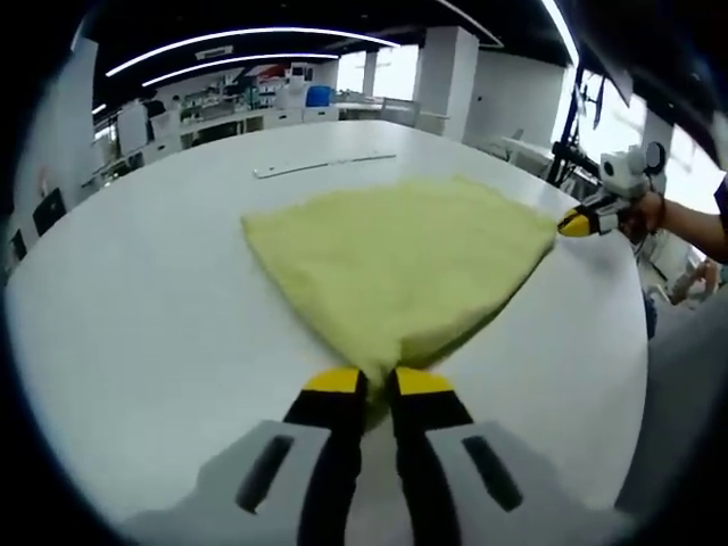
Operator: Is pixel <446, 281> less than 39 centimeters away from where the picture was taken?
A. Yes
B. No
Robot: A
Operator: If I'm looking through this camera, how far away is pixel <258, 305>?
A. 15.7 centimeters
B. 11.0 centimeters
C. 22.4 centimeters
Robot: A
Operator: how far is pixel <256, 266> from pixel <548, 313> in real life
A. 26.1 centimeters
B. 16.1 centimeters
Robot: A
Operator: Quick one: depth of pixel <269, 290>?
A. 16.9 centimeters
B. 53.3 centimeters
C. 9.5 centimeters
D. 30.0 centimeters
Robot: A
